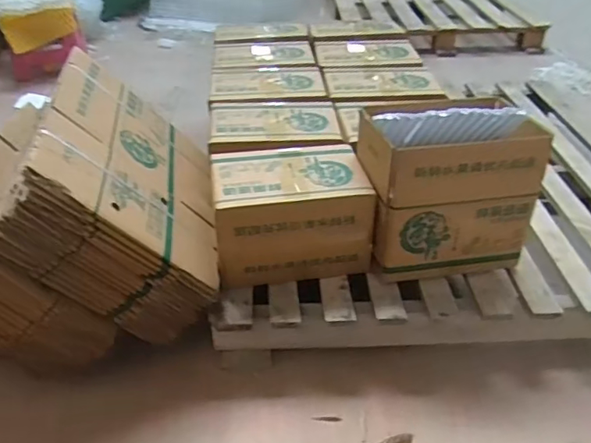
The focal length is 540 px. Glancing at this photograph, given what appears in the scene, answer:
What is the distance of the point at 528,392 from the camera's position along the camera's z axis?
1.004 meters

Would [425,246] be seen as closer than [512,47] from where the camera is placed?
Yes

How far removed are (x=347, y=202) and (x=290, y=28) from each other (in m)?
0.910

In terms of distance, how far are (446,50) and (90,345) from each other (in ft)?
6.663

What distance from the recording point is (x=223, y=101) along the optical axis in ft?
4.341

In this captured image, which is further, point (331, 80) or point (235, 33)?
point (235, 33)

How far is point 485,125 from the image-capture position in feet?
3.306

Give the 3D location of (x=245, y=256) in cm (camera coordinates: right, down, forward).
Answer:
(-9.3, 6.5, 100.9)

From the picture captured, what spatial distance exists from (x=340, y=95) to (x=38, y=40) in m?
1.394

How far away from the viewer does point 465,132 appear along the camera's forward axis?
1.016 m

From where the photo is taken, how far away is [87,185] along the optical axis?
0.866m

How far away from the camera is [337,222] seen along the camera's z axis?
1.035 meters

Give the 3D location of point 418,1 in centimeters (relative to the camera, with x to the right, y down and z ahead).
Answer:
(59.9, -107.3, 264.2)

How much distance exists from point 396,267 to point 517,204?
251mm

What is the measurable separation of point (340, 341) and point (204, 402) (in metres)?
0.277

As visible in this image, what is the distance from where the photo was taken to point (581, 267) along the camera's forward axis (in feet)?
3.685

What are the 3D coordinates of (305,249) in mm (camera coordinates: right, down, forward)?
(20, 54, 1046)

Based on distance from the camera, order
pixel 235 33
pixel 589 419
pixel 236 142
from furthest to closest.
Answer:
pixel 235 33, pixel 236 142, pixel 589 419

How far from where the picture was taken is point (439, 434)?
967mm

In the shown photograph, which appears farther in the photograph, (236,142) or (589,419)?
(236,142)

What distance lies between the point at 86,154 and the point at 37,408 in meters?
0.486

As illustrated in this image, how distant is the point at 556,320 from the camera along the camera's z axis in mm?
1050

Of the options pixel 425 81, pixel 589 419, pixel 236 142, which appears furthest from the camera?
pixel 425 81
